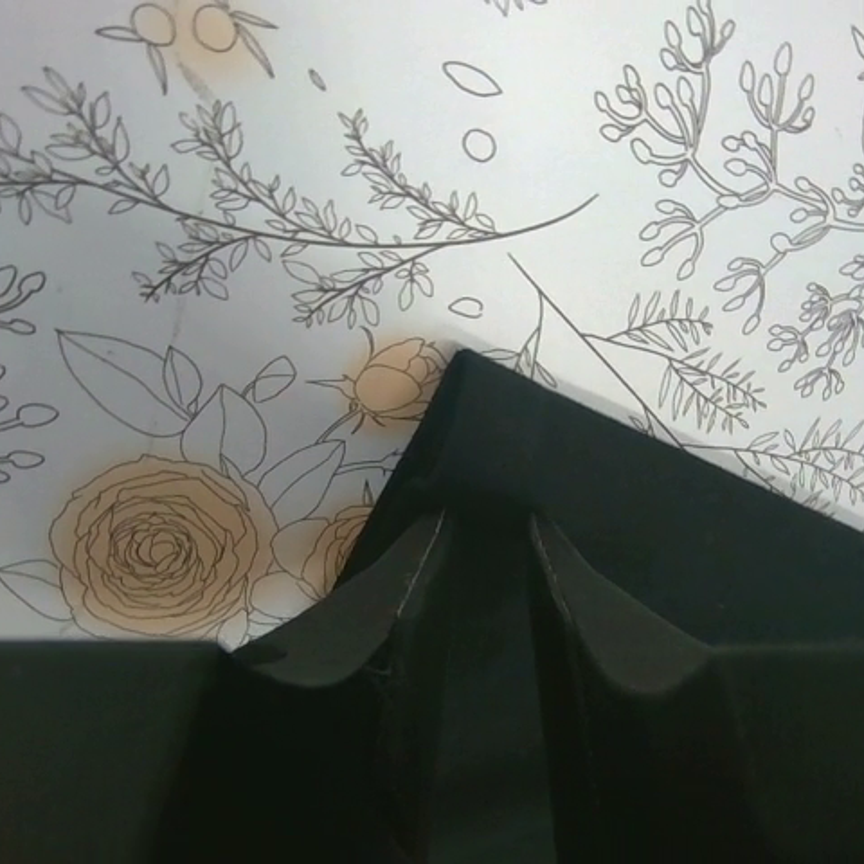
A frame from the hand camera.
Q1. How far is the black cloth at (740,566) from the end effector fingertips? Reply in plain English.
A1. 7.8 cm away.

